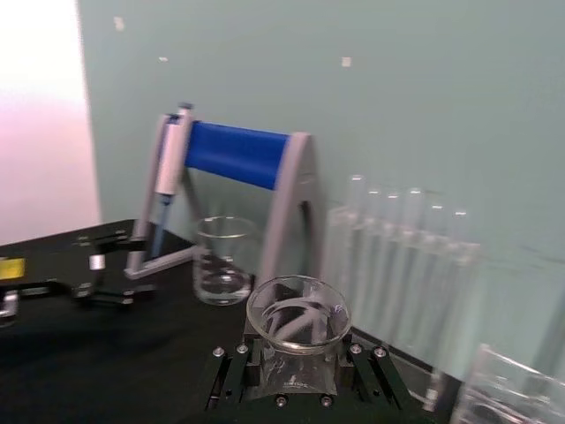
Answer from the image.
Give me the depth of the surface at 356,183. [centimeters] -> 39
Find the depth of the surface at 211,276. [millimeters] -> 522
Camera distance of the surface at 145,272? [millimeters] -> 596
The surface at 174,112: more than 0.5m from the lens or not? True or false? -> true
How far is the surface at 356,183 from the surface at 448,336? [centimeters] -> 22
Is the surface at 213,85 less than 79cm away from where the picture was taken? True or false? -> true
